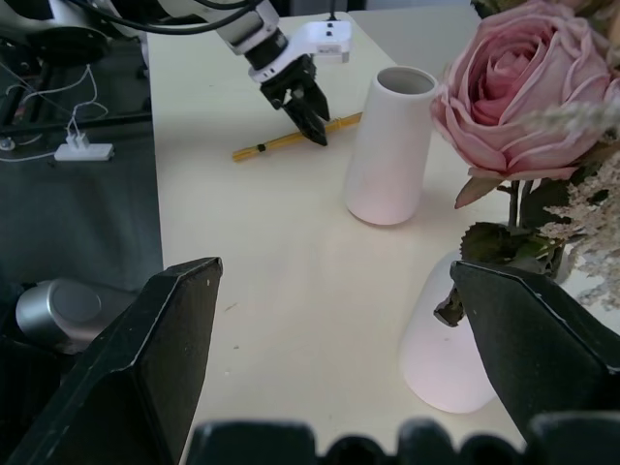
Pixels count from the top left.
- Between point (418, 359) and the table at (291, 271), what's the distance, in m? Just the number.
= 0.143
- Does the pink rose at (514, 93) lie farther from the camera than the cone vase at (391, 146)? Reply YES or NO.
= NO.
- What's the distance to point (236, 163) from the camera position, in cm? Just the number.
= 45.8
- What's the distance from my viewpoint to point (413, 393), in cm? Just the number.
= 28.5
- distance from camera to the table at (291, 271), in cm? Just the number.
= 35.9
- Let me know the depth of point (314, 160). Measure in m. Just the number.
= 0.466
